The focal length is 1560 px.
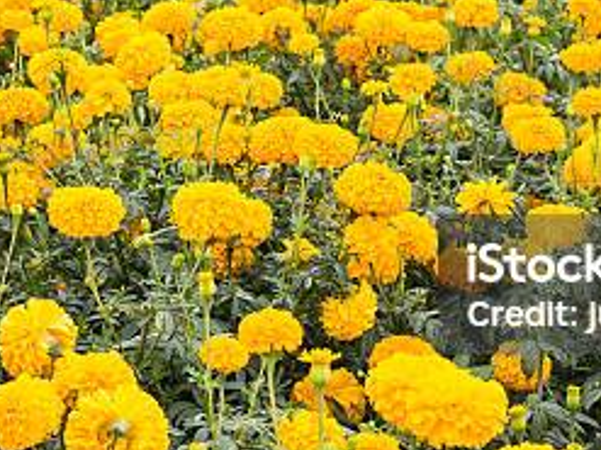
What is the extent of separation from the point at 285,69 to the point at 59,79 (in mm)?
952

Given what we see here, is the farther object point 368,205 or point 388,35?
point 388,35

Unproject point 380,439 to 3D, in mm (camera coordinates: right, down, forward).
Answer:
(129, 342, 2529)

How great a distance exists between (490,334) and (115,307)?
0.81 metres

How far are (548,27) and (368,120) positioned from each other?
4.58 feet

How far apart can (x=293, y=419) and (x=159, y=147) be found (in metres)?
1.28

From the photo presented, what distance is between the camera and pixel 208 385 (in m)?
2.74

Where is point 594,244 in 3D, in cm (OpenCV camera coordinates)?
(67, 4, 355)

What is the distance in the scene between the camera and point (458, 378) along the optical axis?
2.36m

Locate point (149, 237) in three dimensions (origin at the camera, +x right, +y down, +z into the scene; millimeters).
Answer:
(-307, 24, 3193)

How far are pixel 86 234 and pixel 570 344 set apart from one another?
105cm

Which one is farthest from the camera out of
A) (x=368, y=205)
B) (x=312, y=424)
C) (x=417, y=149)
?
(x=417, y=149)

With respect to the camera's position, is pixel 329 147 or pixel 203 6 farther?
pixel 203 6

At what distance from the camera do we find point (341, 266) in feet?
11.4

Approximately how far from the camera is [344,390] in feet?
10.2

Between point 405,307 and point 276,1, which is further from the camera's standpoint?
point 276,1

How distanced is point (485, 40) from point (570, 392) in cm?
229

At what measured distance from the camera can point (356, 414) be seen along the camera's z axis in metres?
3.13

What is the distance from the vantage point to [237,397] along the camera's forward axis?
10.9 feet

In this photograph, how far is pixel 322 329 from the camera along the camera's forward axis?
11.5 ft

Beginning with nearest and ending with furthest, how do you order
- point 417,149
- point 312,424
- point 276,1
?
point 312,424 → point 417,149 → point 276,1

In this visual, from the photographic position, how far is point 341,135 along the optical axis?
11.5 ft

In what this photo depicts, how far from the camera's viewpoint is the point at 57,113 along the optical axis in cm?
390
